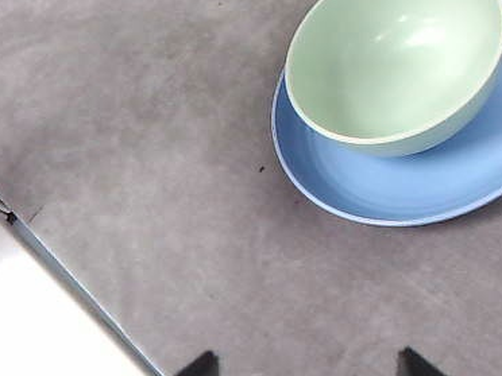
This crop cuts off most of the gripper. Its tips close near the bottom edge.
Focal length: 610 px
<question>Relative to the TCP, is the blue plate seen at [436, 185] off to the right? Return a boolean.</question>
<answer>True</answer>
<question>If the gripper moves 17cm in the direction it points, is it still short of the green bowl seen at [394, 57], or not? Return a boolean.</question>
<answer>True</answer>
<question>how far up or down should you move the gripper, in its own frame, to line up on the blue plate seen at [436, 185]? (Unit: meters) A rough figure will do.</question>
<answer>down by 0.04</answer>
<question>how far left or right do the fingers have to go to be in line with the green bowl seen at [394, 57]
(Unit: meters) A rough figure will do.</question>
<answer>right by 0.06</answer>
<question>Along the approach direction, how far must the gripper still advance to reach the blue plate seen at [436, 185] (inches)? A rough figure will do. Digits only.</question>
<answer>10</answer>
